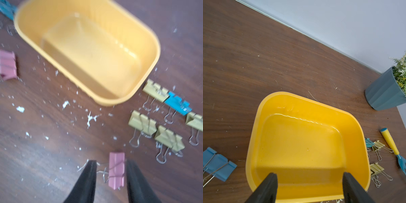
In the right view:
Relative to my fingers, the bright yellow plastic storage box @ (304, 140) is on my left.
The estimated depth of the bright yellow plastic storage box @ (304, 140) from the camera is 267 millimeters.
